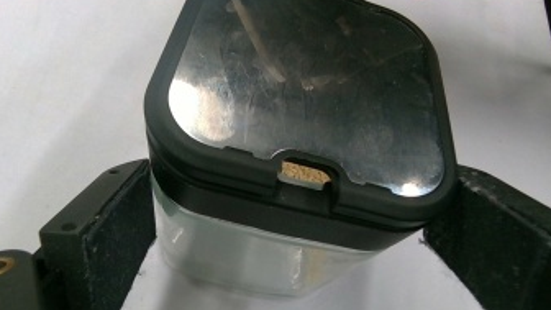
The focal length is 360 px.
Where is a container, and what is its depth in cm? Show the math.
Position in the image: (299, 123)
Edges: (148, 136), (450, 136)
Size in pixels = 450 - 148 = 302 px
Physical size ≈ 6.9 cm
Distance = focal length · physical size / size in pixels = 360 · 6.9 / 302 = 8.2 cm
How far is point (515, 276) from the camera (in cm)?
7.1
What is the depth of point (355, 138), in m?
0.08
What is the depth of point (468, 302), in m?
0.16
